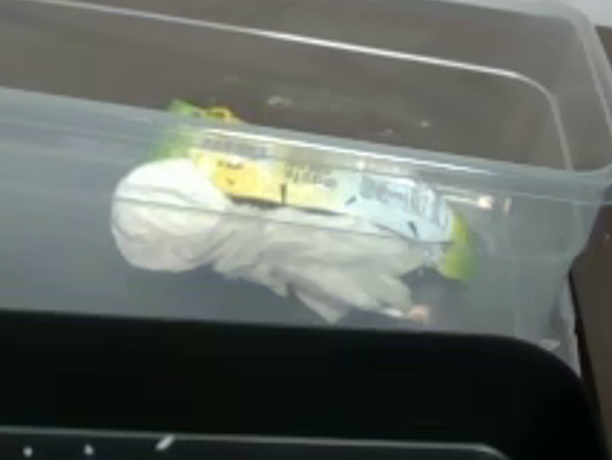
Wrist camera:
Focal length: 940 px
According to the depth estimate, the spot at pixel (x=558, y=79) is thirty-five centimetres from the camera.
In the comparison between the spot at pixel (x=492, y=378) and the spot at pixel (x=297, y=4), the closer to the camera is the spot at pixel (x=492, y=378).
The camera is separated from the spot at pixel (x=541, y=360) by twenty-nine centimetres.
